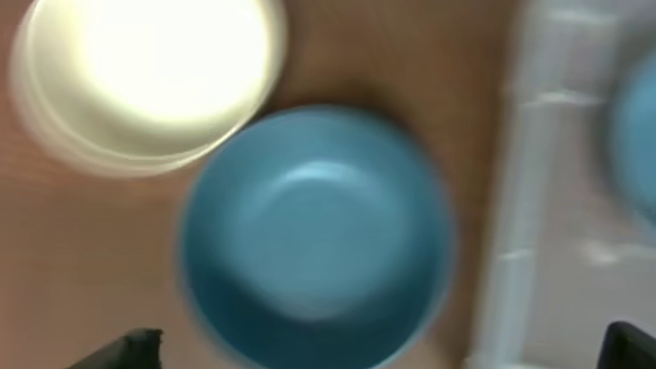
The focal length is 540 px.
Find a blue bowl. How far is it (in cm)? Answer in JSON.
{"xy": [317, 252], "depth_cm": 38.8}
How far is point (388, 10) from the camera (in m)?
0.43
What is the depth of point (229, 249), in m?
0.37
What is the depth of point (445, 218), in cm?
34.5
